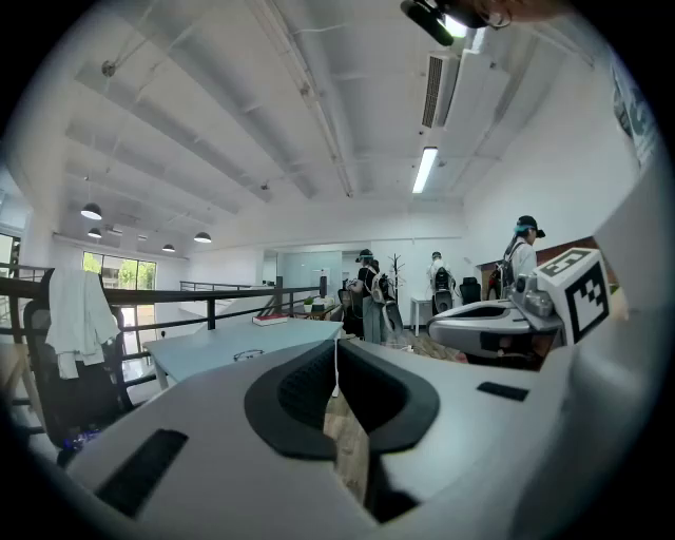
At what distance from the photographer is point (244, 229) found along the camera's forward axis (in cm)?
494.1

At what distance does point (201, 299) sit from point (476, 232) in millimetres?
4925

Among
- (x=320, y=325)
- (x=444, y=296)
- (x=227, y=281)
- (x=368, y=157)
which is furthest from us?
(x=227, y=281)

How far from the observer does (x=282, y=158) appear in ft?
9.735

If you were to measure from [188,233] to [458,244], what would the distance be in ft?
30.260

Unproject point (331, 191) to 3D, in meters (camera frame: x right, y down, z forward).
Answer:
(-0.100, -2.100, 4.340)

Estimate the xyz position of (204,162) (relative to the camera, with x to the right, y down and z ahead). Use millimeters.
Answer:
(-2985, -2309, 2624)

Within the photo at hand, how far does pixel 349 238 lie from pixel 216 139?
12.385 ft

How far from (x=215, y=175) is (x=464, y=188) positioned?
20.606 feet

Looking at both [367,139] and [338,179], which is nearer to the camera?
[367,139]

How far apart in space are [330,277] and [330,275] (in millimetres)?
81

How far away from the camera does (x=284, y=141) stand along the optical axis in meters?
2.539

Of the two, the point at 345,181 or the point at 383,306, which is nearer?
the point at 383,306

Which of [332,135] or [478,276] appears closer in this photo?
[332,135]

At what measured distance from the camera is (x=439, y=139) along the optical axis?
2.006 meters

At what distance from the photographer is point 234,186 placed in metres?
3.724

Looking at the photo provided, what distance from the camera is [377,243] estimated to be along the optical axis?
154.16 inches

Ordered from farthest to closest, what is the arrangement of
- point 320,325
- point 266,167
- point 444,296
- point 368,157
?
point 266,167, point 368,157, point 444,296, point 320,325

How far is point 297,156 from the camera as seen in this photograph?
2982 mm

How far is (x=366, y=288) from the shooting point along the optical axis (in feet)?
6.975

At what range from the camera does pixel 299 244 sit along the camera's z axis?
4.433 meters

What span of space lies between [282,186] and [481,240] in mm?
5237

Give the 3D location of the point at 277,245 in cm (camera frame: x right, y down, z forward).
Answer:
(-172.1, -56.8, 459.7)
